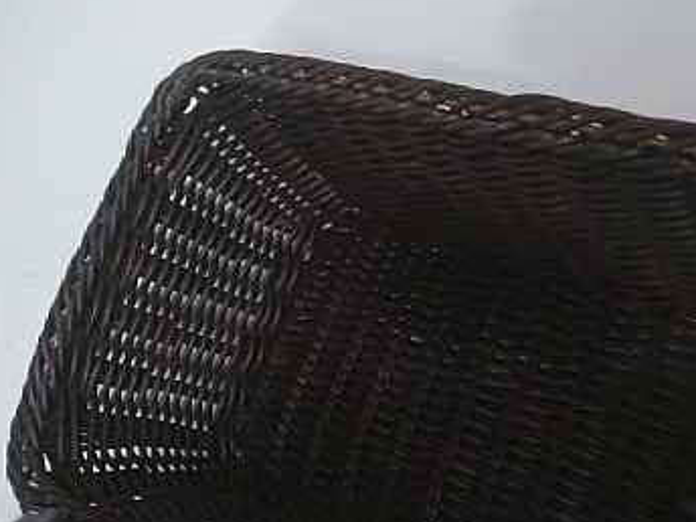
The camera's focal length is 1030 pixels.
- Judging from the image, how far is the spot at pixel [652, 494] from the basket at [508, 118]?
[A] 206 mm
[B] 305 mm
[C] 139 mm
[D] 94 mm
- [C]
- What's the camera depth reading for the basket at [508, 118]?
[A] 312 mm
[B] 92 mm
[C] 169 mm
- [A]
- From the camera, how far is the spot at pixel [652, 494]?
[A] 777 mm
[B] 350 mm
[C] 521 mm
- [B]
